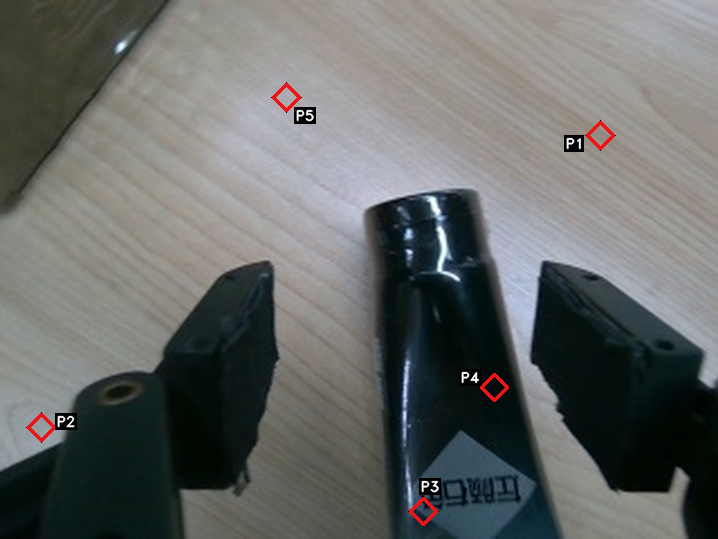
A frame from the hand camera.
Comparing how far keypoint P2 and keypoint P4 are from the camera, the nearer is keypoint P4.
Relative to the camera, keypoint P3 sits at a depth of 0.141 metres.
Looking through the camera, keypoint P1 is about 0.182 metres away.
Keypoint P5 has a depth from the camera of 0.191 metres.
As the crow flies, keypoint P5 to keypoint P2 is 0.153 metres.
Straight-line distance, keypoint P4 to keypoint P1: 0.106 metres.
